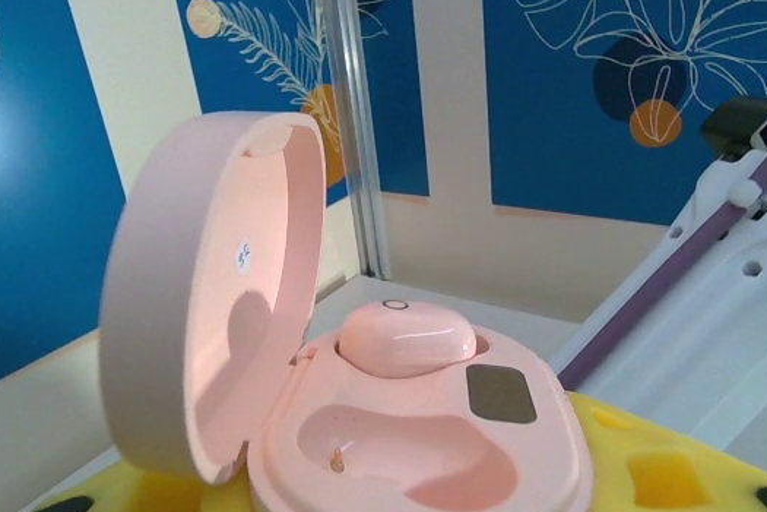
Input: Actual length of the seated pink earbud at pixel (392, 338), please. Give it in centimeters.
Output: 2.1 centimeters
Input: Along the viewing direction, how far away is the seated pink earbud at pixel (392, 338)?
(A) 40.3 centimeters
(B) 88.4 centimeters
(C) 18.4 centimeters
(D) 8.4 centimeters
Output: (D)
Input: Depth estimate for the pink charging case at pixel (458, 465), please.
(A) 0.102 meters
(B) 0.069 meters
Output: (B)
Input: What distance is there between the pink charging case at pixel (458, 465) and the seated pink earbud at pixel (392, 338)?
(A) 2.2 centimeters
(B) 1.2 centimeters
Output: (A)
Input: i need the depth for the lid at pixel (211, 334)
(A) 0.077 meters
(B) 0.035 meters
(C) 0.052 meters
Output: (A)
